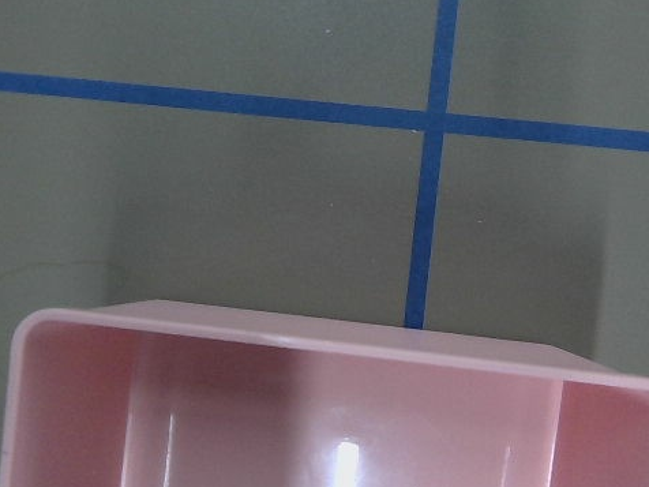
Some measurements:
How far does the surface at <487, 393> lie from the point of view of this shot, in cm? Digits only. 32.2
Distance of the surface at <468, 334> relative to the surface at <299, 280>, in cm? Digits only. 9.2
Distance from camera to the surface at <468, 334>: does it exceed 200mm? yes
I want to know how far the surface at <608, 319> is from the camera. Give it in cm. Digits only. 32.0
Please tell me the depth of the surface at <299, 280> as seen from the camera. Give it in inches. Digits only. 13.0
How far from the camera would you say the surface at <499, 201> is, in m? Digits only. 0.321
